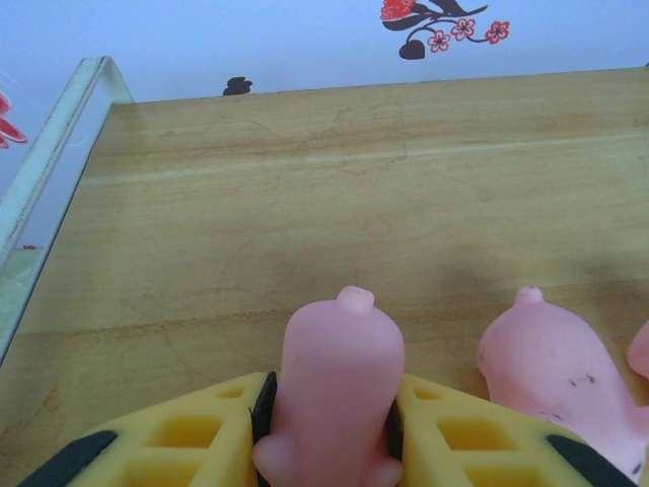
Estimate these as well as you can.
Please determine whether the spot at pixel x=595, y=275 is closer to the camera than the spot at pixel x=489, y=169. Return a boolean.
Answer:
true
Could you tell me how far apart the spot at pixel x=29, y=321 and the spot at pixel x=619, y=255 really are (mm)?
Answer:
200 mm
I wonder if the spot at pixel x=29, y=321 is further away from the camera than the spot at pixel x=626, y=32. Return a boolean.
Answer:
false
is the camera less than 100 mm away from the spot at pixel x=619, y=255
Return a boolean.
Answer:
false
Give me the direct distance from the spot at pixel x=626, y=32 to the spot at pixel x=547, y=235. Give it in mm.
Answer:
361 mm
Distance from the spot at pixel x=489, y=169 to the spot at pixel x=300, y=216 (mm)?
Answer:
80 mm
